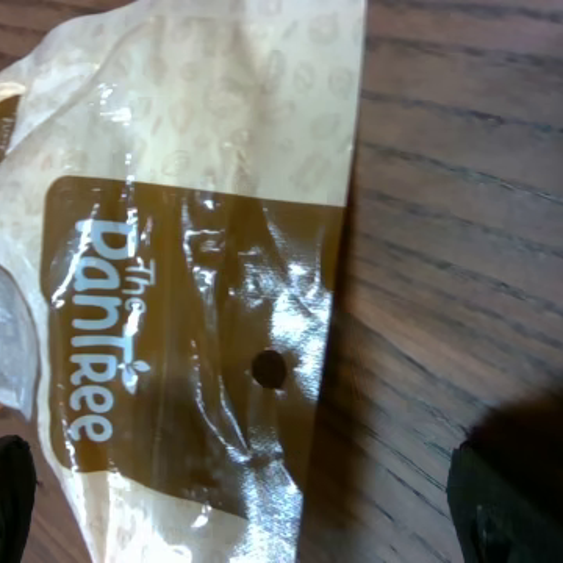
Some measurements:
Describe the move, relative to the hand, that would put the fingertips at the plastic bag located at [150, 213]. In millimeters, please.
The move is 19 mm left, 40 mm up and 28 mm forward.
